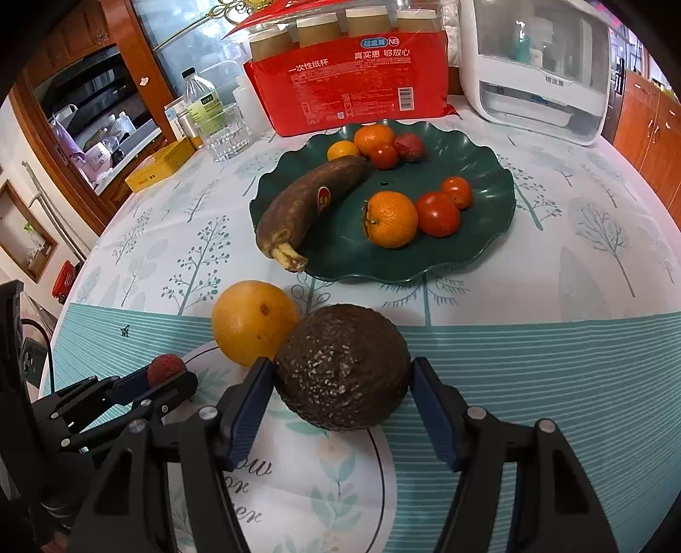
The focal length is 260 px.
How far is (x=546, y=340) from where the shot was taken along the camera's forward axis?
5.10 inches

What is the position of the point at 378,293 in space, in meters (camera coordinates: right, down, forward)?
(0.025, 0.000, 0.176)

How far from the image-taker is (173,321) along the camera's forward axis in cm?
20.3

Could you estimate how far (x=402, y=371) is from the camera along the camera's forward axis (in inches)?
3.95

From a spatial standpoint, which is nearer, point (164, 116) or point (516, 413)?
point (516, 413)

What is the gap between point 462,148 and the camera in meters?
0.23

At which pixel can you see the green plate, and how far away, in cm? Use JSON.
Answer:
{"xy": [481, 238], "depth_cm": 15.4}

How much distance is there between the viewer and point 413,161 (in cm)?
23.7

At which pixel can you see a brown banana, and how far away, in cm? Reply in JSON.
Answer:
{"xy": [311, 200], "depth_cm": 18.8}

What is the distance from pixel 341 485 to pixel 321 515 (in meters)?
0.02

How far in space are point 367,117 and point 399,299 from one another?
1.023ft

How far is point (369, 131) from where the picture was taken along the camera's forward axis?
0.780 ft

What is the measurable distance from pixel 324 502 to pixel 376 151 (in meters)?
0.28

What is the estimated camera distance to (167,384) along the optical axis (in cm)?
13.2

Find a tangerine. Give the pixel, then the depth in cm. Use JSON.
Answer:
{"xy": [390, 219], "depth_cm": 16.3}

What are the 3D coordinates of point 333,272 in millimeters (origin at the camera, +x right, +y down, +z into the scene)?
(-5, -13, 168)

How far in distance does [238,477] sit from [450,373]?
147 mm

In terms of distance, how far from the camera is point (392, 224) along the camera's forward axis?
6.44 inches

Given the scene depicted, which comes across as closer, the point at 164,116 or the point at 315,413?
the point at 315,413

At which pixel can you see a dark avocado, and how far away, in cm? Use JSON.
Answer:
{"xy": [343, 372], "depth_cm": 9.4}

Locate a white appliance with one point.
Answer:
[541,64]

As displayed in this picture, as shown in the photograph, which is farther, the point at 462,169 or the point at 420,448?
the point at 462,169
